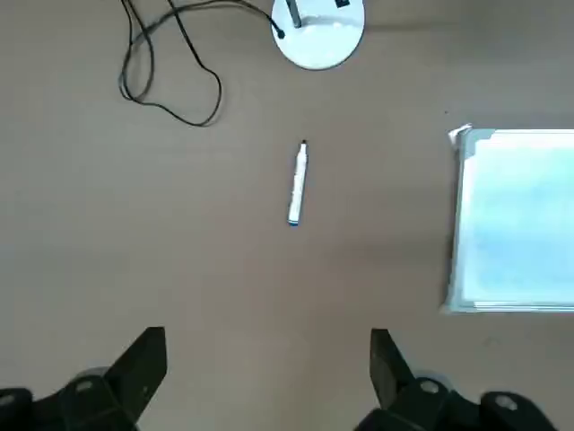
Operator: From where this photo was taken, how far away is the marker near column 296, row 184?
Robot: 21.9 inches
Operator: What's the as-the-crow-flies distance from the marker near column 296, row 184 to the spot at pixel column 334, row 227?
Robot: 3.7 inches
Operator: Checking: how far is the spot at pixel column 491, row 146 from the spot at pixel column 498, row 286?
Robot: 9.0 inches
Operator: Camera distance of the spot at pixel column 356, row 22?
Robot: 20.2 inches
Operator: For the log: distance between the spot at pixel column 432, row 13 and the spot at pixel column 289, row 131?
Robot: 10.8 inches
